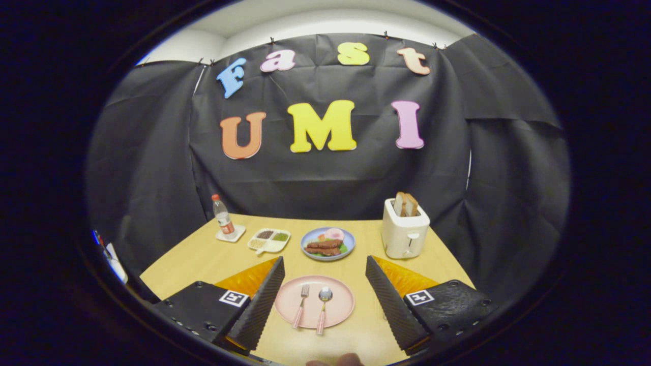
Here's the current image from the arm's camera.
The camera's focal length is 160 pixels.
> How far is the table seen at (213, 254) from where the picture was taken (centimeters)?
45.9 centimeters
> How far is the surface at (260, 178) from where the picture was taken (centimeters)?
84.6 centimeters
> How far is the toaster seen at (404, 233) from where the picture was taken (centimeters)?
43.5 centimeters
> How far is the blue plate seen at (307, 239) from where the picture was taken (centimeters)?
60.6 centimeters
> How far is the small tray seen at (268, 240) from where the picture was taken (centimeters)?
58.4 centimeters
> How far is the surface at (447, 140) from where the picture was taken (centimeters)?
71.1 centimeters
